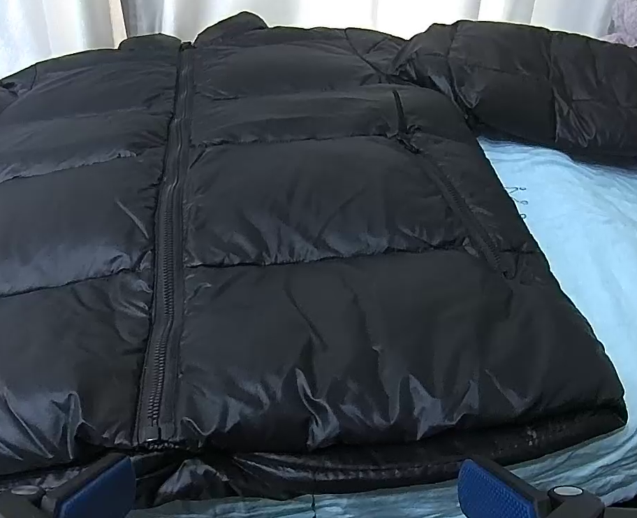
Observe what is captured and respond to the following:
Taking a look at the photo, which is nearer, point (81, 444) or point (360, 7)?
point (81, 444)

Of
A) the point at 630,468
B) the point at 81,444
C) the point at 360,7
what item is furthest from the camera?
the point at 360,7

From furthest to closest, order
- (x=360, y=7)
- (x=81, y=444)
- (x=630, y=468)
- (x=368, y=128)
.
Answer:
(x=360, y=7) > (x=368, y=128) > (x=630, y=468) > (x=81, y=444)

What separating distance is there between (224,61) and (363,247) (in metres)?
0.37

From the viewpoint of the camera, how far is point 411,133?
45.9 centimetres

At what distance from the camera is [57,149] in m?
0.43

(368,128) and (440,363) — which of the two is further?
(368,128)

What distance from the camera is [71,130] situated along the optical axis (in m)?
0.46

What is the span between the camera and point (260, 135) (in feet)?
1.48

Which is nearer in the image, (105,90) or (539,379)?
(539,379)

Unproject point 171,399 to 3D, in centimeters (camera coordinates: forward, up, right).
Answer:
(24.7, -6.9, -7.3)

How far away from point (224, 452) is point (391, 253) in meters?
0.18

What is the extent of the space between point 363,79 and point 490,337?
0.37 metres

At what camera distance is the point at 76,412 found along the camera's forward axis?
0.739ft

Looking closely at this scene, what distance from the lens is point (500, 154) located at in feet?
1.66

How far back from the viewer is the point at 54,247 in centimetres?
34.4

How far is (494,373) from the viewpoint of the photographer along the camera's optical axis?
26.2 centimetres

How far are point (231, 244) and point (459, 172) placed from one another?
0.20 metres

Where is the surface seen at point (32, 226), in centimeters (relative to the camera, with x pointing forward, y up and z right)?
(35.8, 3.1, -21.6)

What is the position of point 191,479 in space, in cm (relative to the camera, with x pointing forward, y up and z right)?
(24.6, -11.1, -6.5)

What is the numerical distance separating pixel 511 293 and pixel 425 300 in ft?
0.21

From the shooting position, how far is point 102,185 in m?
0.39

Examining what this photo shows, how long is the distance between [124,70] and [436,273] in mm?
483
